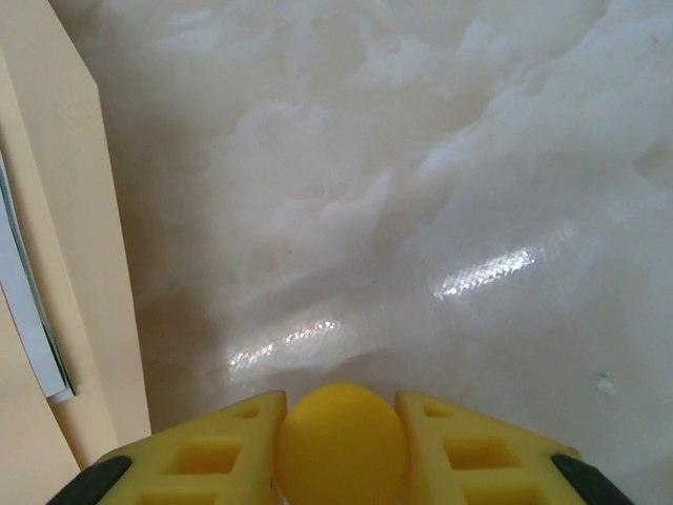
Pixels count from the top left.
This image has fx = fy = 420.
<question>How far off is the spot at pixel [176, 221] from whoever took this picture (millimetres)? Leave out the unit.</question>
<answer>115</answer>
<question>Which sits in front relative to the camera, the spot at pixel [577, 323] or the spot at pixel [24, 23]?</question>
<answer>spot at pixel [577, 323]</answer>
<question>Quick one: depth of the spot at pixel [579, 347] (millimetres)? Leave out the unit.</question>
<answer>102</answer>
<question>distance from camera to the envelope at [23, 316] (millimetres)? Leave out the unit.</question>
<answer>114</answer>
